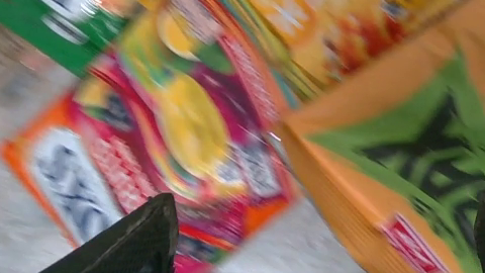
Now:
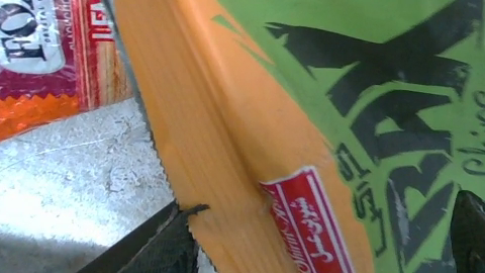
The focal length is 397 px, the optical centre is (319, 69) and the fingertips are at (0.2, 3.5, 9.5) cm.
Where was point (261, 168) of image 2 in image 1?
[375, 222]
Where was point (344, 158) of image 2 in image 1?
[417, 204]
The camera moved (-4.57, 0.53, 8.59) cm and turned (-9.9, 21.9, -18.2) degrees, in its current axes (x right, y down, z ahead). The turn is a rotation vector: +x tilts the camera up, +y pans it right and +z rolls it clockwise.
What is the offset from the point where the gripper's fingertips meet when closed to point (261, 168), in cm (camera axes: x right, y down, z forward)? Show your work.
In image 1: (375, 222)
Lens distortion: small
With the camera's turn undone = (375, 222) rotated by (9.9, -21.9, 18.2) degrees = (184, 138)
Parallax in x = 184 - 261 = -77 px
Pixels from centre = 184 - 319 = -135 px
Depth = (focal length · move right - pixels from centre · move ahead) / parallax = (397 · (-4.57) - (-135) · 8.59) / (-77) = (-1814.29 - (-1159.65)) / (-77) = -654.64 / (-77) = 8.5 cm
Right of the camera = (x - centre x) · depth / focal length = (261 - 319) · 8.5 / 397 = -1.2 cm
Down from the camera = (y - centre y) · depth / focal length = (168 - 69) · 8.5 / 397 = 2.1 cm
Offset = (right, down, depth) - fingertips = (-1.2, 2.1, 8.5) - (0.2, 3.5, 9.5) = (-1.4, -1.4, -1.0) cm
Is that point where the fingertips would close? maybe
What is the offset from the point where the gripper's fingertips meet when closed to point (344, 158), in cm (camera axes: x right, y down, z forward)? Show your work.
In image 1: (417, 204)
Lens distortion: small
With the camera's turn undone = (417, 204) rotated by (9.9, -21.9, 18.2) degrees = (230, 130)
Parallax in x = 230 - 344 = -114 px
Pixels from centre = 230 - 319 = -89 px
Depth = (focal length · move right - pixels from centre · move ahead) / parallax = (397 · (-4.57) - (-89) · 8.59) / (-114) = (-1814.29 - (-764.51)) / (-114) = -1049.78 / (-114) = 9.2 cm
Right of the camera = (x - centre x) · depth / focal length = (344 - 319) · 9.2 / 397 = 0.6 cm
Down from the camera = (y - centre y) · depth / focal length = (158 - 69) · 9.2 / 397 = 2.1 cm
Offset = (right, down, depth) - fingertips = (0.6, 2.1, 9.2) - (0.2, 3.5, 9.5) = (0.4, -1.4, -0.3) cm
Is that point where the fingertips would close? maybe
